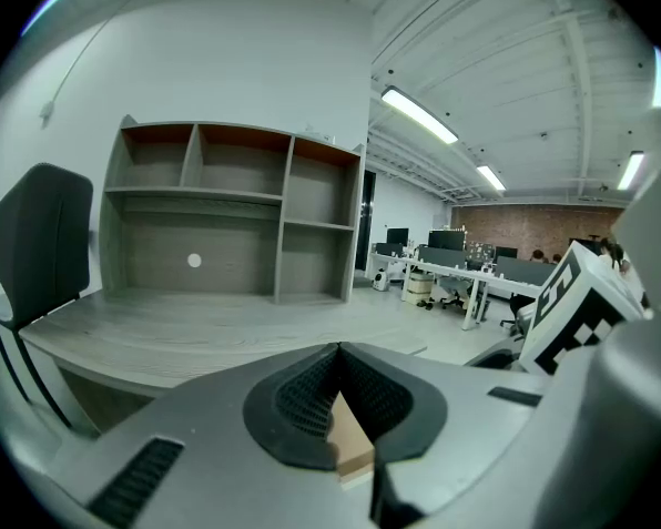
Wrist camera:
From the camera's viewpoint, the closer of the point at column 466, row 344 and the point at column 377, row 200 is the point at column 466, row 344.
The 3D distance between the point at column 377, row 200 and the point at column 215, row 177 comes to 3.6 metres.
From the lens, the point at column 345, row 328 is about 0.4 metres away.
